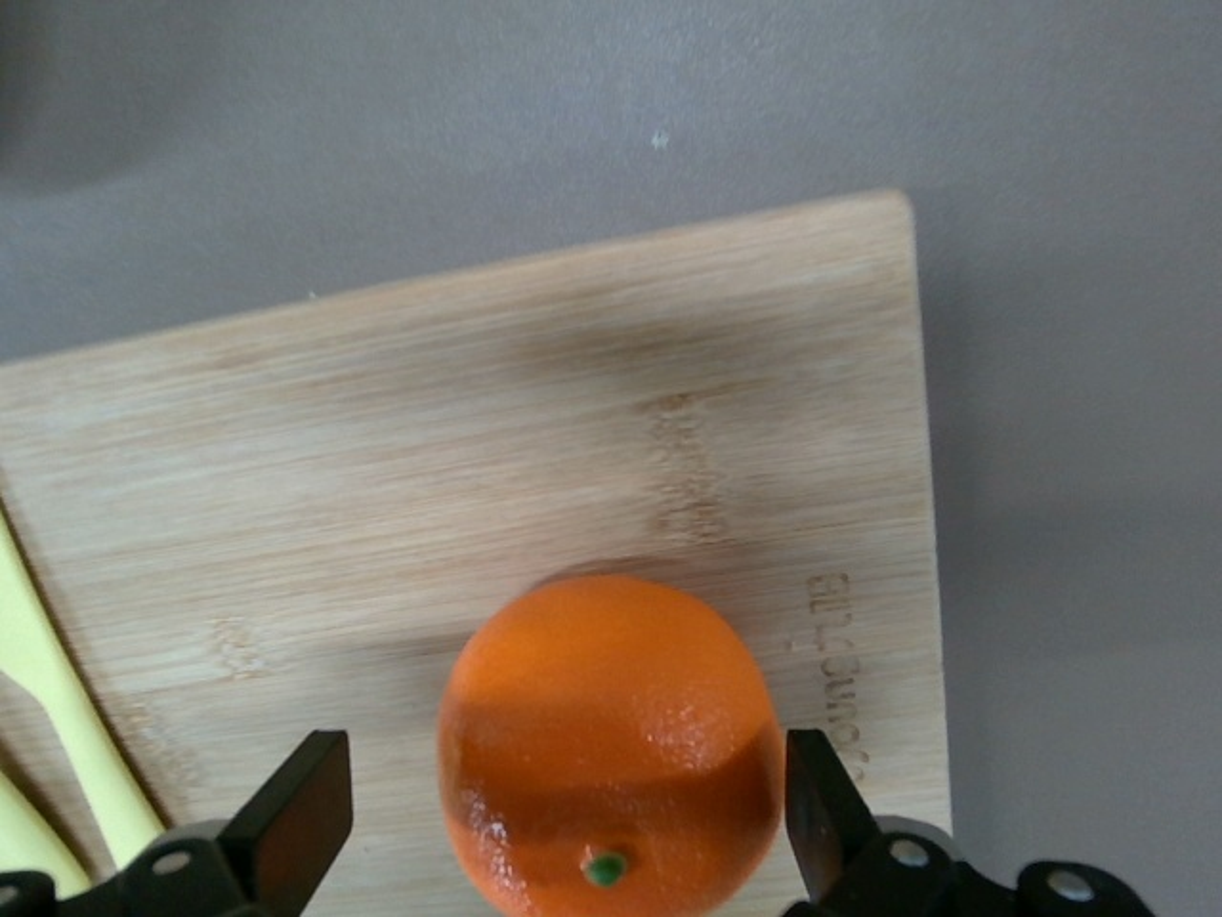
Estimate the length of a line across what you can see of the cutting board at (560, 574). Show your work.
Real size ≈ 22.2 cm
Endpoints: (79, 664), (931, 505)
Apparent size = √((931 - 79)² + (664 - 505)²) = 867 px
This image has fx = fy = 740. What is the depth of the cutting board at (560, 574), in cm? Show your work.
Depth = focal length · real size / apparent size = 740 · 22.2 / 867 = 18.9 cm
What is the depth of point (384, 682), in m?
0.193
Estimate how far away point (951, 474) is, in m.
0.182
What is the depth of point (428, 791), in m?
0.205
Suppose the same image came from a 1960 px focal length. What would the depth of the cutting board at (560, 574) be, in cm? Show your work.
Depth = focal length · real size / apparent size = 1960 · 22.2 / 867 = 50.2 cm
